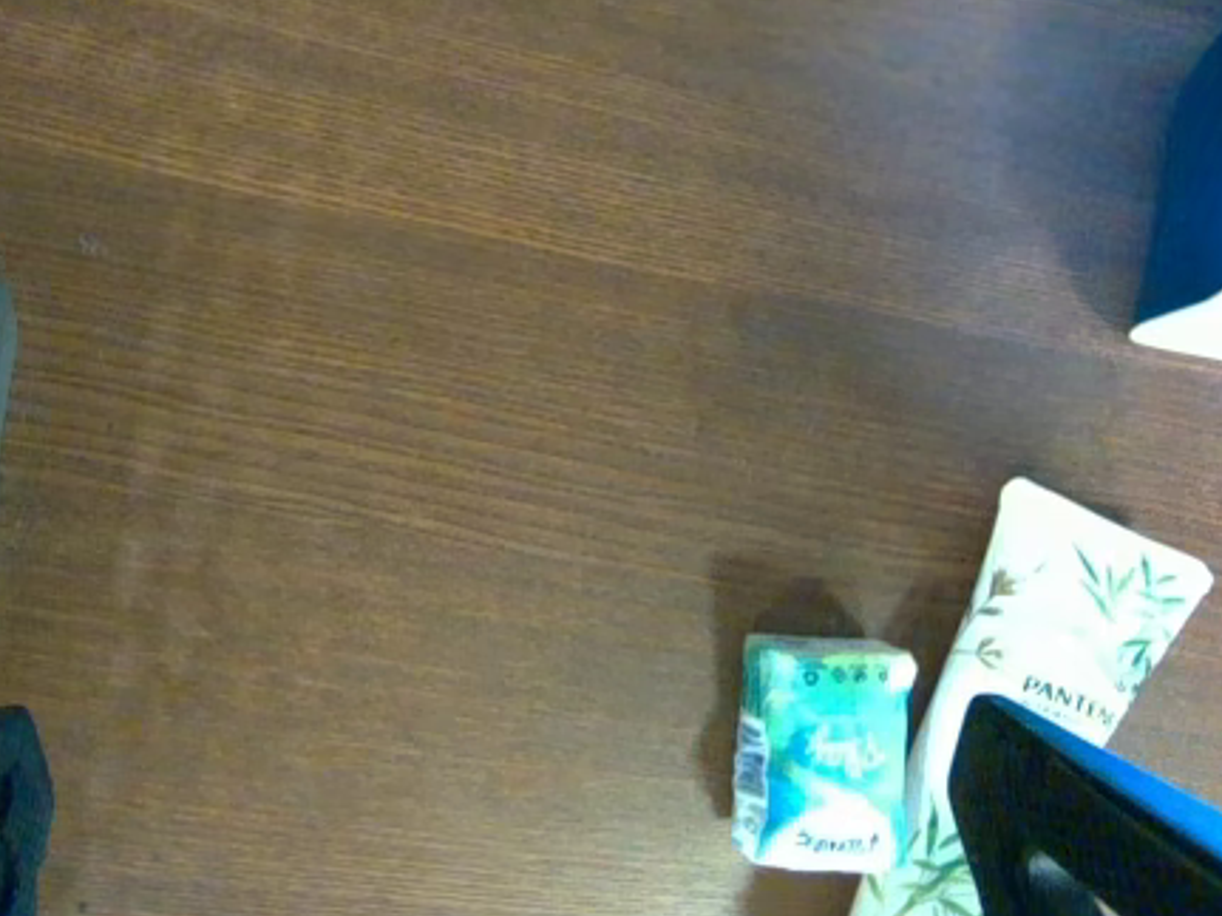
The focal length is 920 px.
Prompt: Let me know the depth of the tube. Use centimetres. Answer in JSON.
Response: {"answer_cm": 31}

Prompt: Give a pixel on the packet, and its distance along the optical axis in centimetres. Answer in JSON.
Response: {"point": [820, 747], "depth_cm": 30}

